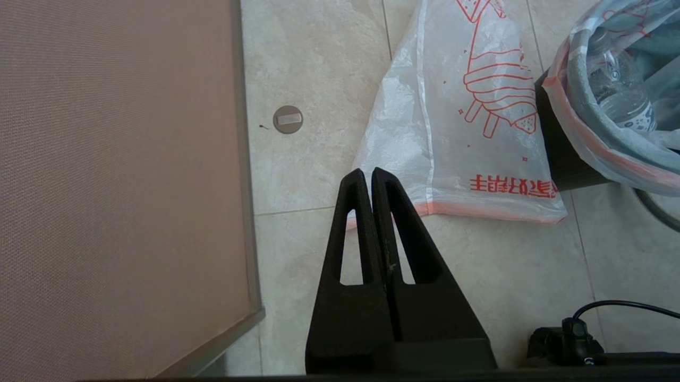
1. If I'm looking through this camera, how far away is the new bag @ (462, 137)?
564 millimetres, roughly.
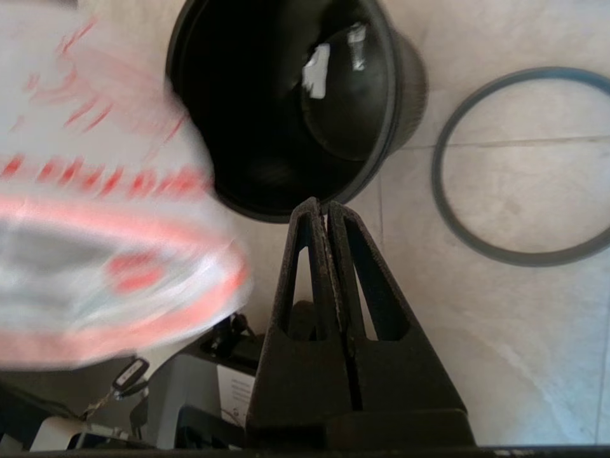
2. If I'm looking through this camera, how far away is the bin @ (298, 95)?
640 millimetres, roughly.
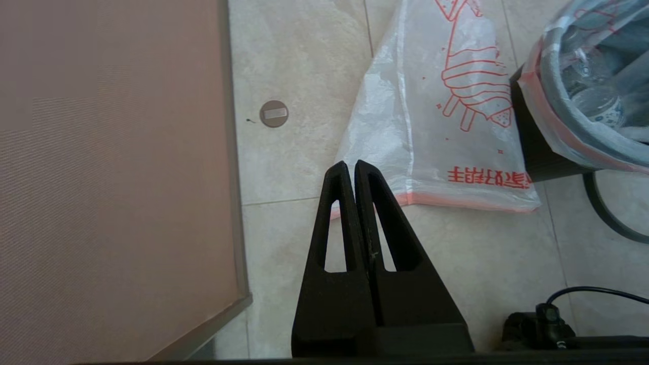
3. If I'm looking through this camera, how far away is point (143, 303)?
325 millimetres, roughly.
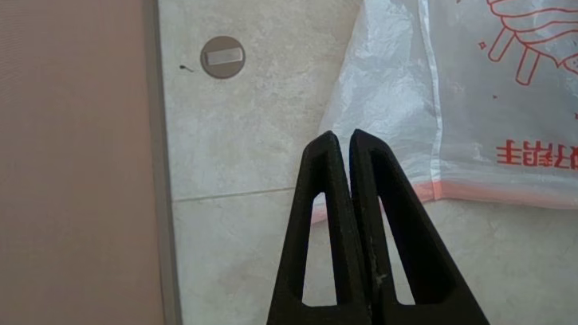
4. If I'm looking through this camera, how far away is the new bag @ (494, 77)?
550 millimetres, roughly.
